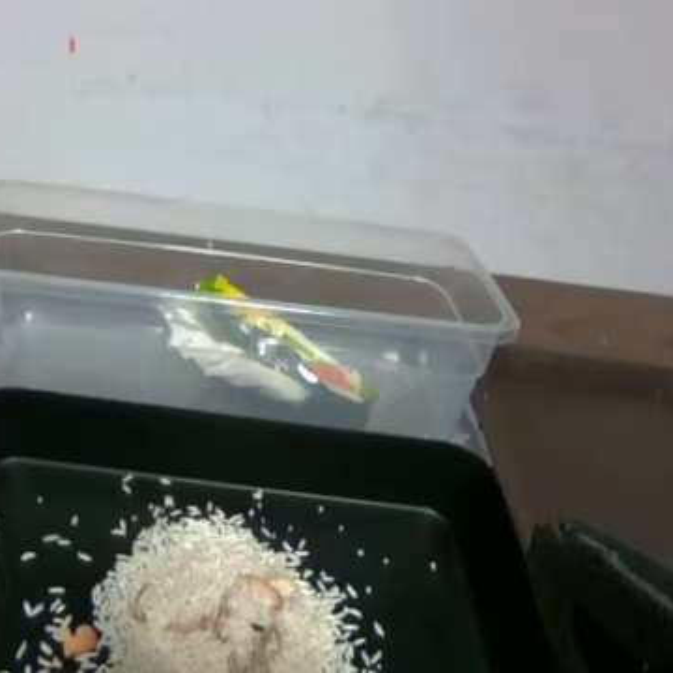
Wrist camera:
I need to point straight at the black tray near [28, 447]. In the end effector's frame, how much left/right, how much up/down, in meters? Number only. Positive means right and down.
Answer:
(-0.126, 0.124)
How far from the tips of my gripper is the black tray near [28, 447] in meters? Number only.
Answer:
0.263
